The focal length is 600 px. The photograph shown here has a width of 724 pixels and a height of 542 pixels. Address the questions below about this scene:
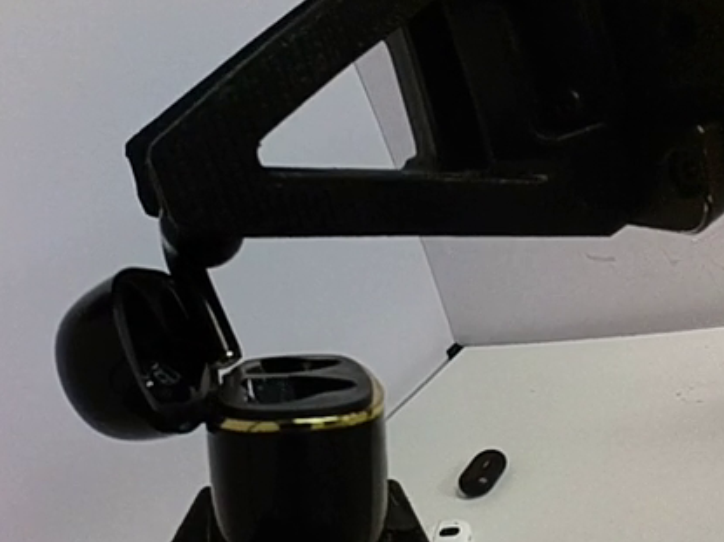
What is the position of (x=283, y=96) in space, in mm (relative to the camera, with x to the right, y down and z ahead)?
(-11, -25, 83)

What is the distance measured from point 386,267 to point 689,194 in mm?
851

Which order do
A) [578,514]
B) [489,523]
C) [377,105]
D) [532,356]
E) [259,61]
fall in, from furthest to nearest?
1. [377,105]
2. [532,356]
3. [489,523]
4. [578,514]
5. [259,61]

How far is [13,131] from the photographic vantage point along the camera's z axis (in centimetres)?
53.4

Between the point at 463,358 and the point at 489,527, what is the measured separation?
0.432 m

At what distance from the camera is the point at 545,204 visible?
3.74 inches

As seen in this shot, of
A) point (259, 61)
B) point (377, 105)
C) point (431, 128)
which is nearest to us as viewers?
point (259, 61)

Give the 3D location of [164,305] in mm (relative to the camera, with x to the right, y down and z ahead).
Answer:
(-31, 6, 91)

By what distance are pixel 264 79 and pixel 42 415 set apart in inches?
22.57

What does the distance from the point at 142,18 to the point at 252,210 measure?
0.699 m

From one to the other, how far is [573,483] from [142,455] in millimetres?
457

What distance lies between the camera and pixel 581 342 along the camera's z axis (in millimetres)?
844

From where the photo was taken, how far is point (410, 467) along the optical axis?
0.700 meters

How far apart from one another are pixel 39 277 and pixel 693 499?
66.1cm

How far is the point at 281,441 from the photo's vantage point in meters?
0.077

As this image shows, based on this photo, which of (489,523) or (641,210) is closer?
(641,210)

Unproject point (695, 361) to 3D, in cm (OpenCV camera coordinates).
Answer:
(41.4, 12.0, 65.9)

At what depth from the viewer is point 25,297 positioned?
53.3cm

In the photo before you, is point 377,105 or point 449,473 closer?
point 449,473

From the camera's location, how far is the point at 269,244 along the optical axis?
30.55 inches

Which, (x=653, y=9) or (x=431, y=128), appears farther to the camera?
(x=431, y=128)

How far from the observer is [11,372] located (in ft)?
1.684

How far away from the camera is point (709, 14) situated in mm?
79
